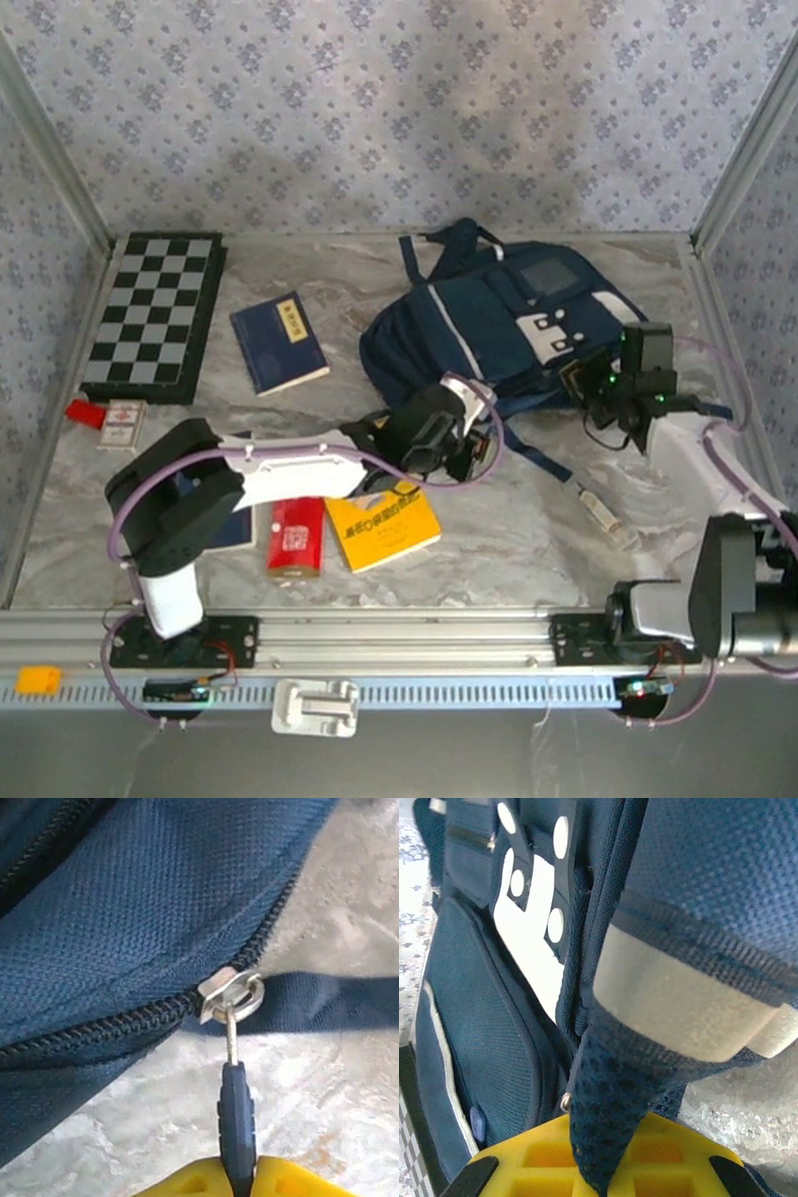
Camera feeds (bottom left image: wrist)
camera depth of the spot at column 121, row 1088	17.9cm
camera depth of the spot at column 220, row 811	13.2cm
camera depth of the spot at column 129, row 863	12.6cm
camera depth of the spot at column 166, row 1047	18.8cm
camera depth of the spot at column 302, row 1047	20.0cm
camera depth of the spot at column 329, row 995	20.8cm
